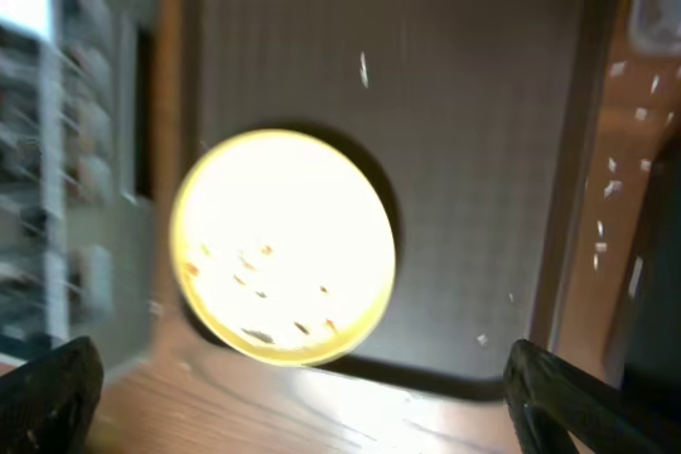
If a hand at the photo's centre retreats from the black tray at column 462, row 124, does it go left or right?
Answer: left
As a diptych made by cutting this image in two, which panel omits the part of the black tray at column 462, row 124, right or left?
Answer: left
